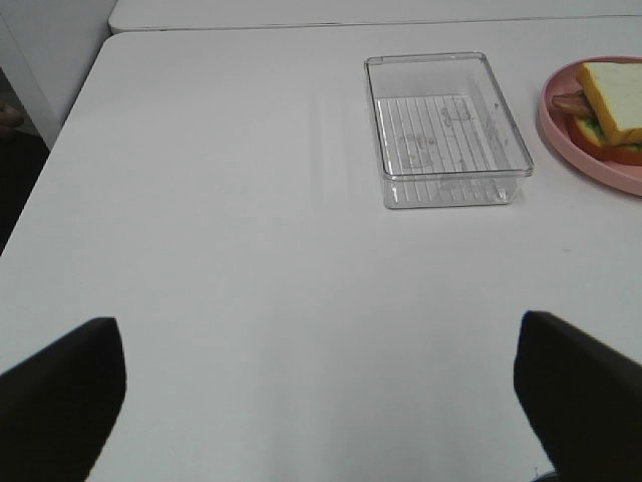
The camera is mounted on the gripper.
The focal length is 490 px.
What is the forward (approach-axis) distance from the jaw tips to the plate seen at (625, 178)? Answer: 33.5 centimetres
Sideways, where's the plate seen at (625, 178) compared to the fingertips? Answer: 28.5 centimetres right
